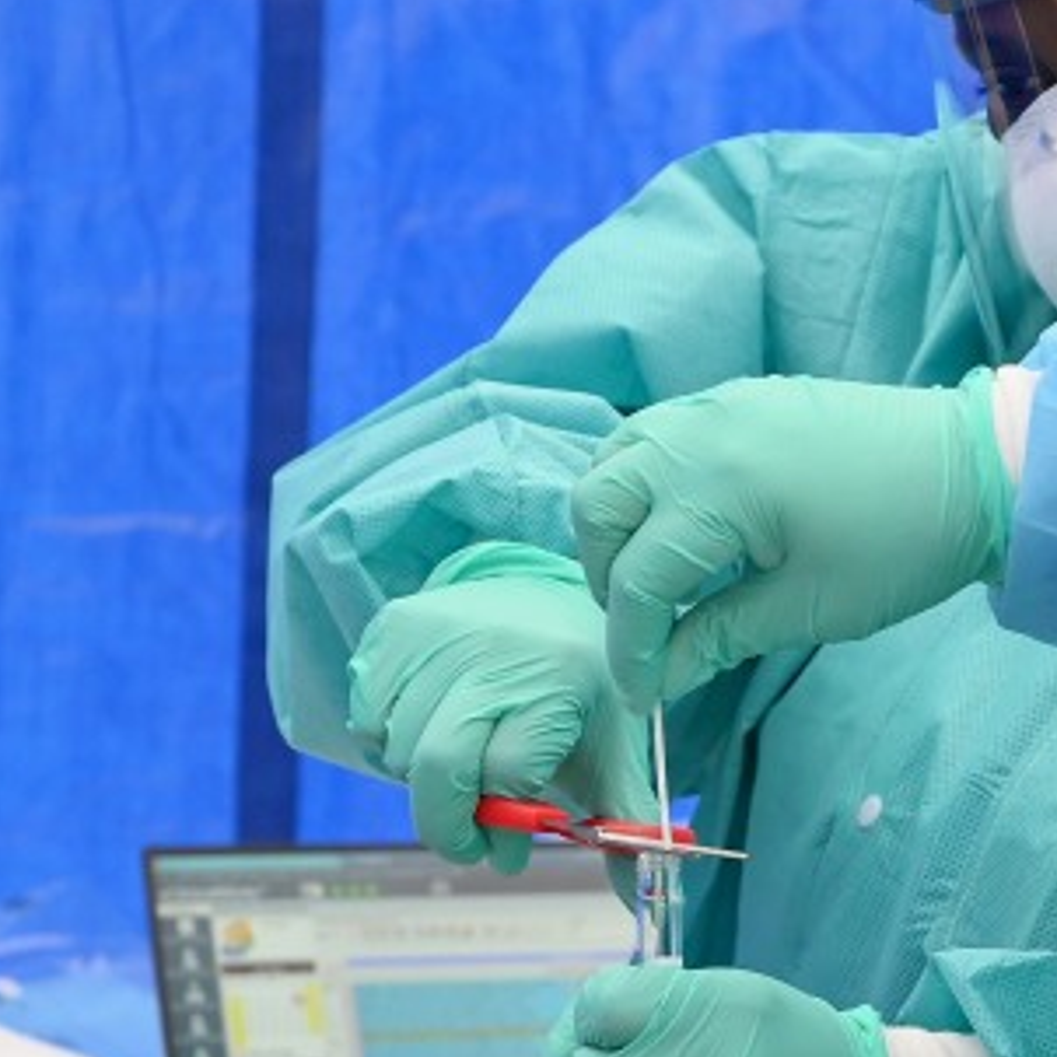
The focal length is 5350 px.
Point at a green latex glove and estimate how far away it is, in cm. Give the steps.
Position in the image: (785, 519)
Endpoints: (589, 579), (1002, 460)
Size in the image = √((1002 − 589)² + (579 − 460)²) = 430 px
True size ≈ 14.4 cm
Distance from the camera = focal length × true size / size in the image = 5350 × 14.4 / 430 = 179.2 cm
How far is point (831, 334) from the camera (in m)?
2.164
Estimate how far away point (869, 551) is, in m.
1.792
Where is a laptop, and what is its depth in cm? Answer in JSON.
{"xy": [372, 1041], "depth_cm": 266.6}
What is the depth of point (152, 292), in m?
2.932
